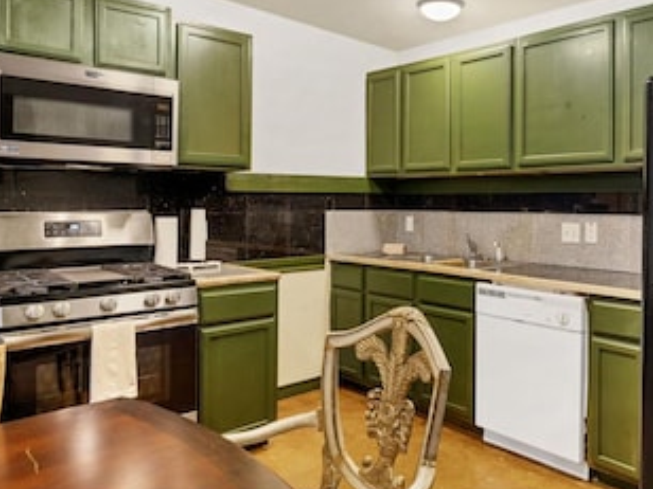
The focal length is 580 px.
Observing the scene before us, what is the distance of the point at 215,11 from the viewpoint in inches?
139

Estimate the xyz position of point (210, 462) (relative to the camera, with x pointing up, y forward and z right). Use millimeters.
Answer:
(-424, 1222, -218)

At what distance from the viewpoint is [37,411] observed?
248cm

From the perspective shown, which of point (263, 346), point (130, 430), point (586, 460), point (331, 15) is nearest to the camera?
point (130, 430)

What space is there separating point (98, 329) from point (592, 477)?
2311 mm

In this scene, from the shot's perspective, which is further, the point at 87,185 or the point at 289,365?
the point at 289,365

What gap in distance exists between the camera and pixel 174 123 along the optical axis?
2931 millimetres

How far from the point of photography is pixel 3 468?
123 centimetres

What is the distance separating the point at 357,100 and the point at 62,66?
2150 mm

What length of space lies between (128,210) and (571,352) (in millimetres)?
2391

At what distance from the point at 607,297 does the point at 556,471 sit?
92cm

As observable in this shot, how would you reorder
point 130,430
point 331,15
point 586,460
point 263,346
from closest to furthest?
point 130,430, point 586,460, point 263,346, point 331,15

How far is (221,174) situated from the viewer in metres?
3.58

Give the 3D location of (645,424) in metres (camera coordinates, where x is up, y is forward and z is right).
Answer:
(-0.69, 2.16, 1.24)

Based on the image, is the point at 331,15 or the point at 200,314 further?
the point at 331,15

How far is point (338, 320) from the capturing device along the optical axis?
4043 millimetres

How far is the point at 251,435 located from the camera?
1583mm

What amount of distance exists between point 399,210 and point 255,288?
66.5 inches

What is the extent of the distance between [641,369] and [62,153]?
103 inches

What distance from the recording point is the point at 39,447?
1.32m

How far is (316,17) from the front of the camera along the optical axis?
3.77 meters

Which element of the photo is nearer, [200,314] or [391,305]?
[200,314]

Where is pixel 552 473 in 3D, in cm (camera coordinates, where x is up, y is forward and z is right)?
(-109, 279, 110)
